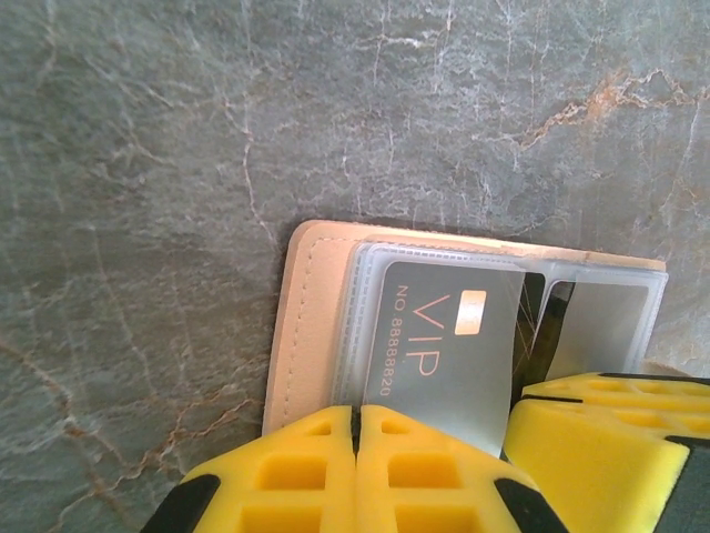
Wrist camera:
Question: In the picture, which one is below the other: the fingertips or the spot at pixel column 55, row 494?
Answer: the spot at pixel column 55, row 494

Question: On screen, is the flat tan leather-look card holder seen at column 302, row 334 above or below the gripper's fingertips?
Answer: above

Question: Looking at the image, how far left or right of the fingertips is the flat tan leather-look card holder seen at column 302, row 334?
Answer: left 0.4 in

